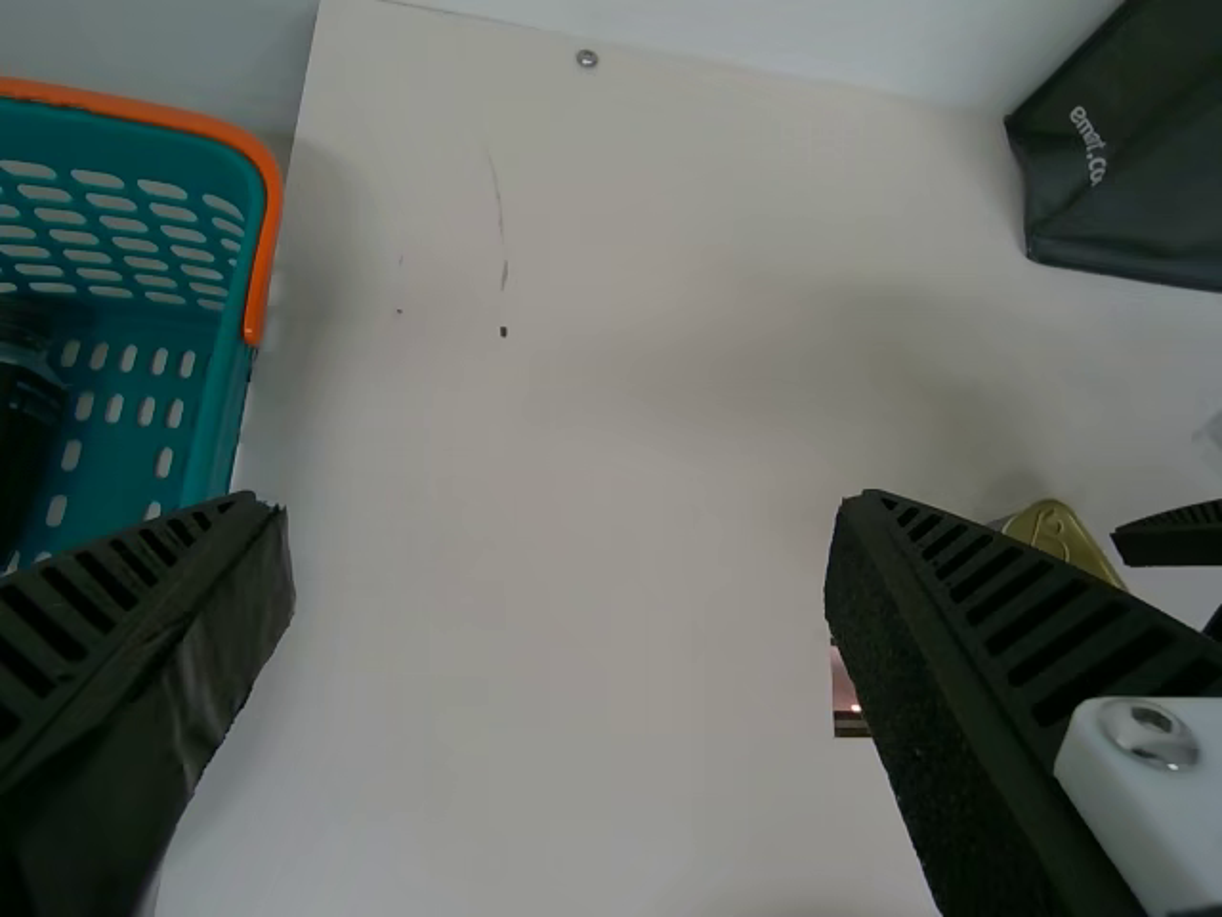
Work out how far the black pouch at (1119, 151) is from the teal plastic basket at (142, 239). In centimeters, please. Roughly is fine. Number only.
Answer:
60
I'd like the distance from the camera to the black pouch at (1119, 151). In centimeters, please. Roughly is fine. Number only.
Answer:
46
